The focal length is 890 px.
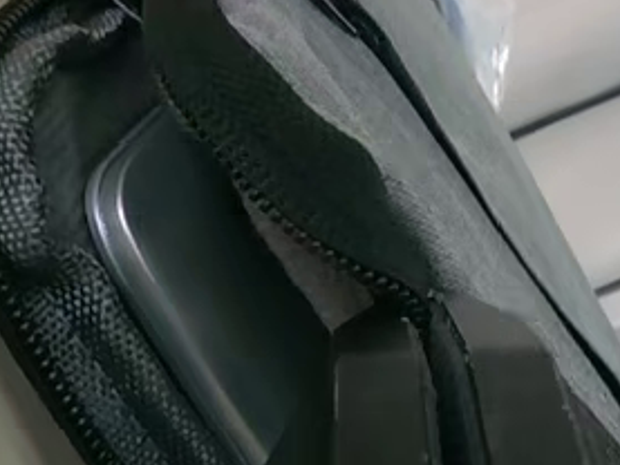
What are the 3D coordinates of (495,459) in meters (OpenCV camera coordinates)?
(0.013, 0.016, 0.063)

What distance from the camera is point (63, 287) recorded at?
4.24 inches

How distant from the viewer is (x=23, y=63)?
0.385 feet

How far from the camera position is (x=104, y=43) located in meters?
0.132

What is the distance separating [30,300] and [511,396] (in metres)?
0.061

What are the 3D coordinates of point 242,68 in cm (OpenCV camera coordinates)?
(-0.8, -1.9, 10.6)

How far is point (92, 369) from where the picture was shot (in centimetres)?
10.8

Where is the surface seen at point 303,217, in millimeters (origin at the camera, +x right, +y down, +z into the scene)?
(-1, -1, 95)

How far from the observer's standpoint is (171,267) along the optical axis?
0.115 m

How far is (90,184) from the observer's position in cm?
11.3

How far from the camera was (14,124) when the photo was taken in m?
0.112

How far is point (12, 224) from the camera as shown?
106mm

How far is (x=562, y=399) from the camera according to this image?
0.069 m

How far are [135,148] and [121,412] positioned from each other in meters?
0.034

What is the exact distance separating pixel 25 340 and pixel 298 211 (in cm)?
3.7
